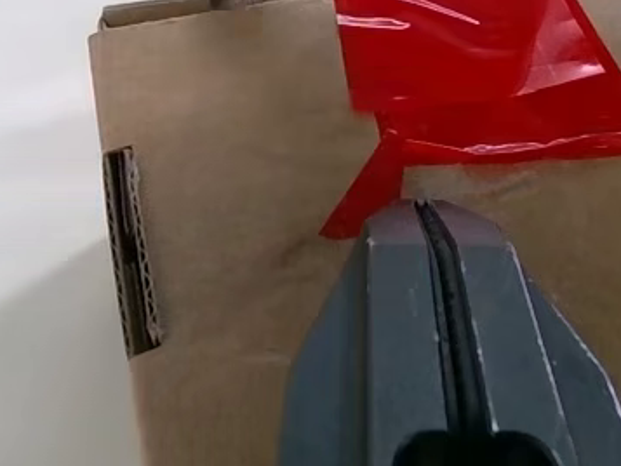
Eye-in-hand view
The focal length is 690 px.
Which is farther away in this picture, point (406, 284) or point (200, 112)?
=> point (200, 112)
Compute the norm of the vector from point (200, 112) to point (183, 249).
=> 0.029 m
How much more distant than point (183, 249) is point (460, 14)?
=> 0.023 m
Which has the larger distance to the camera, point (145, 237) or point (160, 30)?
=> point (160, 30)
